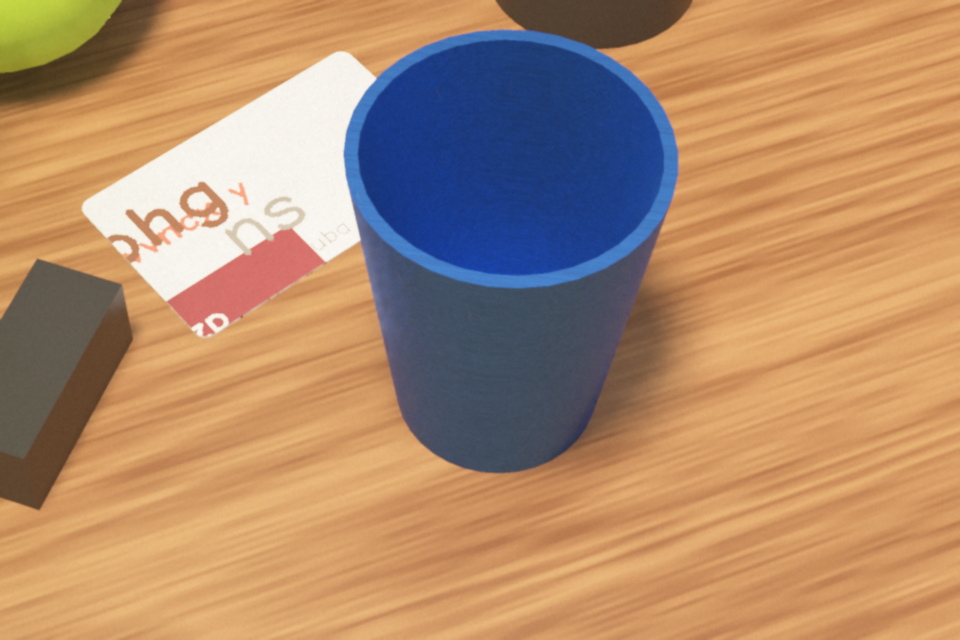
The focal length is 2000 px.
[request] Given 300 mm, is the card at (242, 201) nearer the camera than that?
[reply] No
[request] Based on this photo, what's the distance between the card at (242, 201) and the cup at (506, 200)? Answer in millimeters. Just the number.
[reply] 82
[request] Estimate the distance between the camera and the cup at (506, 200). Answer in millimeters. Just the number.
[reply] 462
[request] Okay, how far behind the point at (574, 275) does the point at (421, 36) sit? Answer in millimeters. Just the number.
[reply] 155
[request] Please report the distance between the lens and the block at (54, 372). Answer in millimeters. Just the number.
[reply] 452
